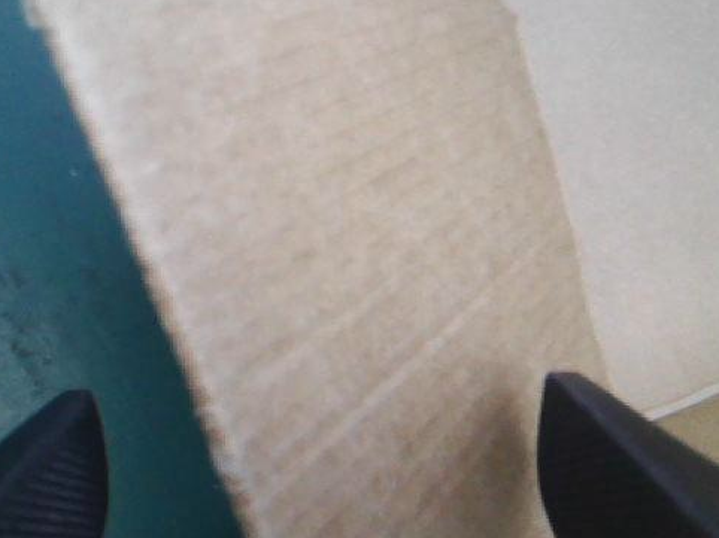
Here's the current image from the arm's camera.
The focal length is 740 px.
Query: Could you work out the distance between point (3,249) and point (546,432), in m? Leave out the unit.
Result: 0.139
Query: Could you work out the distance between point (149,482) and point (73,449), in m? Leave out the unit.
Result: 0.104
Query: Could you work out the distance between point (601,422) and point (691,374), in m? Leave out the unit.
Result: 0.131
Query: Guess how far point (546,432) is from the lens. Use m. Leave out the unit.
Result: 0.118
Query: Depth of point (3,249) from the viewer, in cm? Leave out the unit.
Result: 18.3
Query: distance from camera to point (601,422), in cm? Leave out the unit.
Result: 10.1
